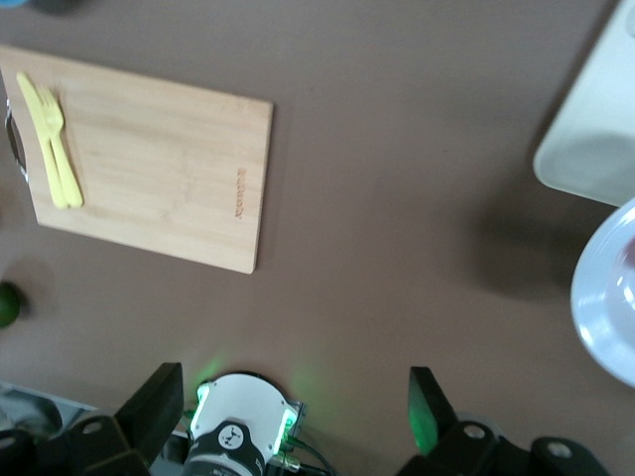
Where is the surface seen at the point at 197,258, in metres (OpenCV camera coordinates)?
(-0.176, 0.023, 0.552)

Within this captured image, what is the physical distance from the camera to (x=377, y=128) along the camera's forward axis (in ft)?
1.44

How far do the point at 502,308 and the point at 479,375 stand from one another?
0.442 ft

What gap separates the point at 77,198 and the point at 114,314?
22.4 centimetres

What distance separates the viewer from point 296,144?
46.3cm

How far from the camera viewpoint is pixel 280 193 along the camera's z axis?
49.8 cm

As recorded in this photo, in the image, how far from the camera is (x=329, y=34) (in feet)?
1.31

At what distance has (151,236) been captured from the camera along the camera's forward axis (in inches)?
21.46

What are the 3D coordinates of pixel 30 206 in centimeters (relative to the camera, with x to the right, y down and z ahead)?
(-43.1, -5.3, 56.6)

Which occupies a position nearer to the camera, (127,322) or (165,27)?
(165,27)

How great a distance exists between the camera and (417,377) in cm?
14.0

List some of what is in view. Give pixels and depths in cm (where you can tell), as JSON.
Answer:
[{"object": "board", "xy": [159, 159], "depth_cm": 48.3}, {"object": "dark green fruit", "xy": [9, 301], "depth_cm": 64.3}, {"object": "plate", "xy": [606, 297]}]

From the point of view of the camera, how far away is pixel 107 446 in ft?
0.33

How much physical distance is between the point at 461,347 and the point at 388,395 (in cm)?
16.0

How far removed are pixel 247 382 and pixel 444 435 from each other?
0.60 meters

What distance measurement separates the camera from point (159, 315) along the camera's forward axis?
2.094 ft

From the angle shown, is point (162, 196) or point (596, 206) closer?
point (596, 206)

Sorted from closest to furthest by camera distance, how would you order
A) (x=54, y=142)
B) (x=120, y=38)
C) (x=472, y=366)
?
1. (x=120, y=38)
2. (x=54, y=142)
3. (x=472, y=366)
